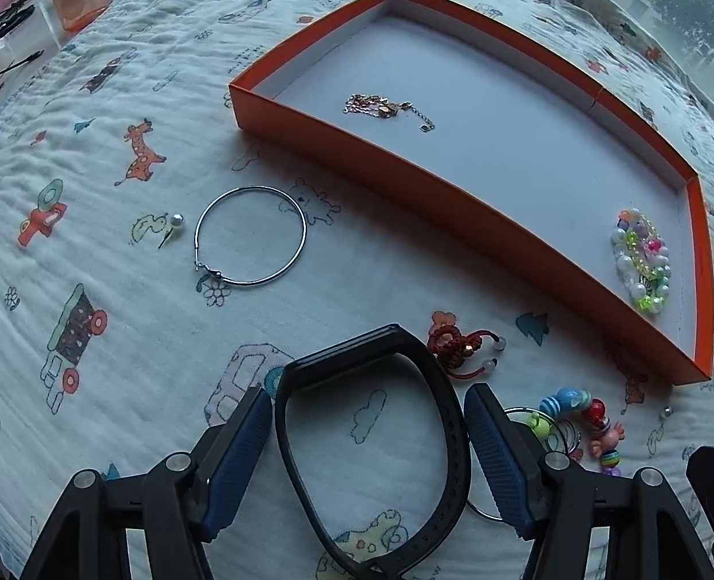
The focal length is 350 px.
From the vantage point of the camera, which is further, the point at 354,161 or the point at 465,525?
the point at 354,161

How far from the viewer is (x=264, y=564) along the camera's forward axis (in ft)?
0.335

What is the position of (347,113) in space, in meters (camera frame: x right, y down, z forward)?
(-0.006, -0.098, 0.179)

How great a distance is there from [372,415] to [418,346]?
0.109 ft

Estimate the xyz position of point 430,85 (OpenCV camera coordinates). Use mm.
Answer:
(46, -132, 196)

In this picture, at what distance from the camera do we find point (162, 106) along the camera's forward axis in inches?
6.77

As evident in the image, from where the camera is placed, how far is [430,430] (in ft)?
0.423

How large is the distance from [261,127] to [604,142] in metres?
0.248

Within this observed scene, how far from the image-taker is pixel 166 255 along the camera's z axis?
0.462 feet

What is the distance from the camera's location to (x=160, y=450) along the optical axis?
11.3cm

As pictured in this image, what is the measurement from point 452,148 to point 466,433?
0.474 ft

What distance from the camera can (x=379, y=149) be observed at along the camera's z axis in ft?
0.437

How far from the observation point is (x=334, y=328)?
0.456 feet

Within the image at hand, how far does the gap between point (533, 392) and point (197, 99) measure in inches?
9.53

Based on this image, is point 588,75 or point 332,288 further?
point 588,75

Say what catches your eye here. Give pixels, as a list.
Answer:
- black band (373, 450)

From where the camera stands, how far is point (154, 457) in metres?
0.112
